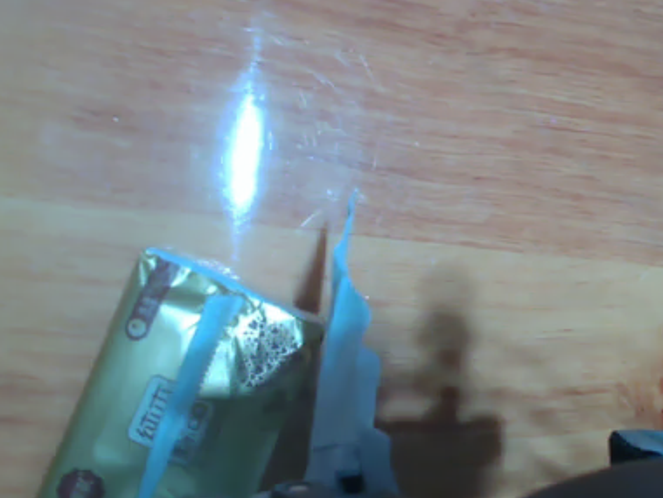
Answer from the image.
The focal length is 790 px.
What is the direct line distance between point (234,53) and point (209,178), in mm? No need to be exact. Say it as you would aloud.

sixty-two millimetres

What is the direct line distance between point (625,356) and point (30,68), in mm? No need to be exact. Say it as you would aloud.

three hundred twenty-eight millimetres

What is the direct line distance between point (145,256) and point (89,316), in mm? No need to be exact. Say it as you would aloud.

sixty-eight millimetres

Depth reading at point (209,178), in mm? No need to be exact. Say it as you would aloud.

three hundred eighty-five millimetres

closer to camera: point (625,356) or point (124,338)?

point (124,338)

Tell me the distance from the camera to point (89,316). Answer in mm. No need to be exact. Say it as you would aloud.

three hundred seventy-eight millimetres

